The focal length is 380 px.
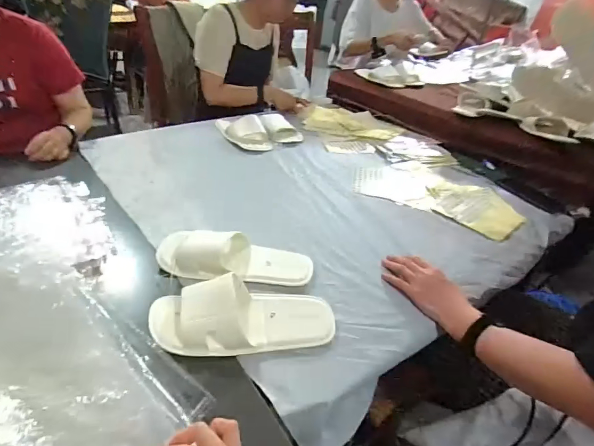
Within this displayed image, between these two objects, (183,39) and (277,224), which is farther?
(183,39)

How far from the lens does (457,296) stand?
1.970 feet

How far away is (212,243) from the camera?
2.194 ft

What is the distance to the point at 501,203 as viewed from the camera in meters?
0.880

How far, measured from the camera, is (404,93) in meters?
1.310

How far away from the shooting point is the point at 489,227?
2.634ft

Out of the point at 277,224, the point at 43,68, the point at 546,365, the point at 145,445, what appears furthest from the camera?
the point at 43,68

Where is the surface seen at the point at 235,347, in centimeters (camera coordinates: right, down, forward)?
(-8.6, 17.2, 52.2)

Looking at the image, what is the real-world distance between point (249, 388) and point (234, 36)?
1054 millimetres

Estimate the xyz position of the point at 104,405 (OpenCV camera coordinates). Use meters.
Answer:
(-0.224, 0.212, 0.429)

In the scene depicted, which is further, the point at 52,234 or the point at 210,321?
the point at 52,234

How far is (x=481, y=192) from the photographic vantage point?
0.919 m

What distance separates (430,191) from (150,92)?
3.845 ft

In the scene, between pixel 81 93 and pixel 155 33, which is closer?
pixel 81 93

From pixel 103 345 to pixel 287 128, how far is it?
0.812 m

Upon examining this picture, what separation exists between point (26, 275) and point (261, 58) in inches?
40.47

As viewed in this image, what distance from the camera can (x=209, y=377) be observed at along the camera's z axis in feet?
1.617

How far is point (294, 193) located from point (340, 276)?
277 millimetres

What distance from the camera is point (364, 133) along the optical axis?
46.46 inches

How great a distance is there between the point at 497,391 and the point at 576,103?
0.800 meters

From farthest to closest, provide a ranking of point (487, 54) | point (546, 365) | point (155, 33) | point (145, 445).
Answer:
point (487, 54)
point (155, 33)
point (546, 365)
point (145, 445)

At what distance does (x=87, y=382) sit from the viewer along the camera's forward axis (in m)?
0.446

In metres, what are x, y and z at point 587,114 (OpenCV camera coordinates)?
(0.742, -0.277, 1.012)
